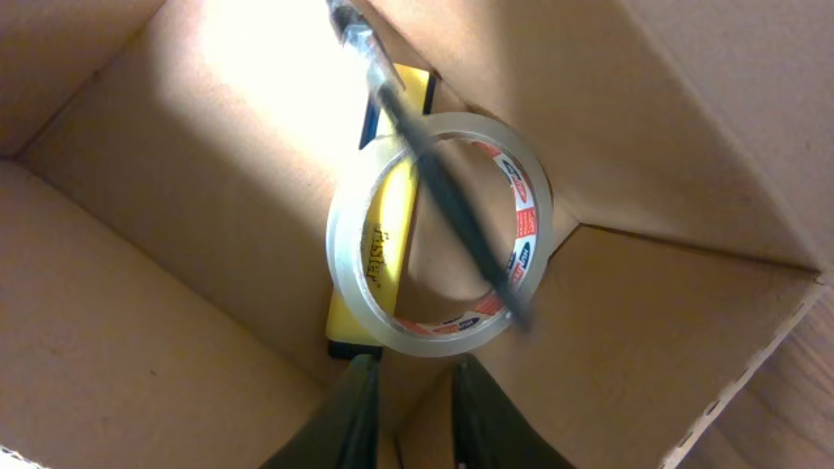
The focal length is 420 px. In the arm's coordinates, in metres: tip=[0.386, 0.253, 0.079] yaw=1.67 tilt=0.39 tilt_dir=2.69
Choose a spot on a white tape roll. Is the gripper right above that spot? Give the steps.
White tape roll: at (450, 338)
Where the gripper would land: (378, 312)
Offset right in the image ≈ 0.030 m
Offset up in the image ≈ -0.014 m
Image right, in the arm's axes = (cos(yaw), sin(yaw)) = (cos(1.67), sin(1.67)) = (-0.099, 0.995)
Image up, in the arm's axes = (-sin(yaw), cos(yaw)) = (-0.995, -0.099)
Move = offset right × image right + offset up × image up = 0.030 × (-0.099, 0.995) + (-0.014) × (-0.995, -0.099) = (0.011, 0.031) m
New position = tip + move = (0.386, 0.253) + (0.011, 0.031) = (0.397, 0.284) m
Length of the move = √(0.011² + 0.031²) = 0.033 m
Lined up (within 0.02 m)? 0.033 ≥ 0.02, so no
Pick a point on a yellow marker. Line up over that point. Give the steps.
Yellow marker: at (386, 223)
Where the gripper would land: (378, 312)
Offset right in the image ≈ 0.004 m
Offset up in the image ≈ 0.032 m
Image right, in the arm's axes = (cos(yaw), sin(yaw)) = (cos(1.67), sin(1.67)) = (-0.099, 0.995)
Image up, in the arm's axes = (-sin(yaw), cos(yaw)) = (-0.995, -0.099)
Move = offset right × image right + offset up × image up = 0.004 × (-0.099, 0.995) + 0.032 × (-0.995, -0.099) = (-0.032, 0.001) m
New position = tip + move = (0.386, 0.253) + (-0.032, 0.001) = (0.354, 0.254) m
Length of the move = √((-0.032)² + 0.001²) = 0.032 m
Lined up already (within 0.02 m)? 0.032 ≥ 0.02, so no
